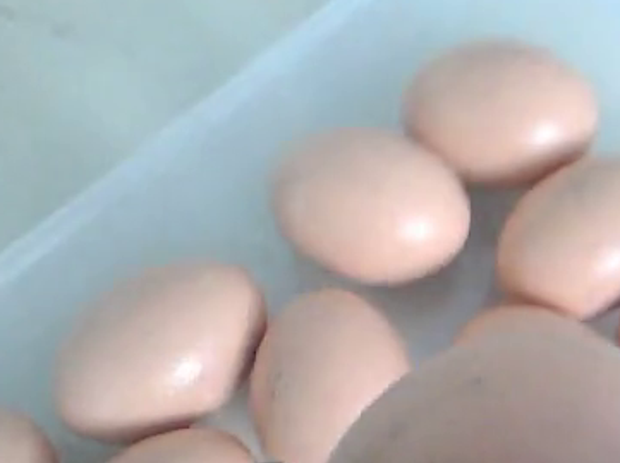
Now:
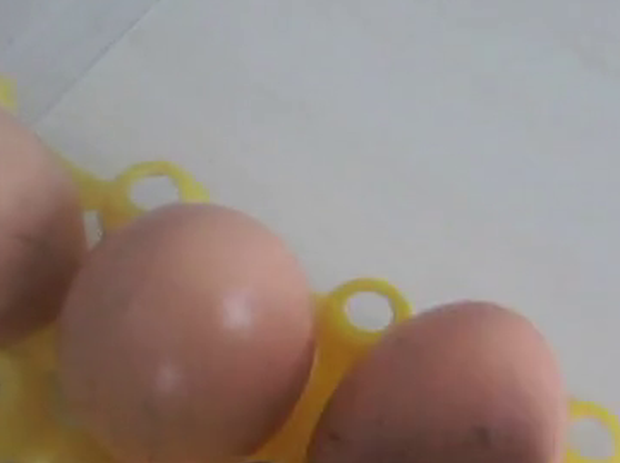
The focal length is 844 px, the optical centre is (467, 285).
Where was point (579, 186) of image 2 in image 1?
out of view
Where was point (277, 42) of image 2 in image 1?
out of view
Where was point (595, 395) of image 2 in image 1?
out of view
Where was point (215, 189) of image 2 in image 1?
out of view
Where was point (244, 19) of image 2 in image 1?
out of view
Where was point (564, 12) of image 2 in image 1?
out of view
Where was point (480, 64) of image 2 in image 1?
out of view
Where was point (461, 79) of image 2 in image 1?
out of view
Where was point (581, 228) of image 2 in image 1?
out of view
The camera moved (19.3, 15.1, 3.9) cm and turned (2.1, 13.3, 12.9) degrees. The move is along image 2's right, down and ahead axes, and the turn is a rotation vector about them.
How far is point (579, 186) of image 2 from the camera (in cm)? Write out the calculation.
In image 1: out of view, so can't triangulate
Estimated depth ≈ 23.7 cm
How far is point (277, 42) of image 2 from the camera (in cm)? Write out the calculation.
In image 1: out of view, so can't triangulate
Estimated depth ≈ 23.6 cm
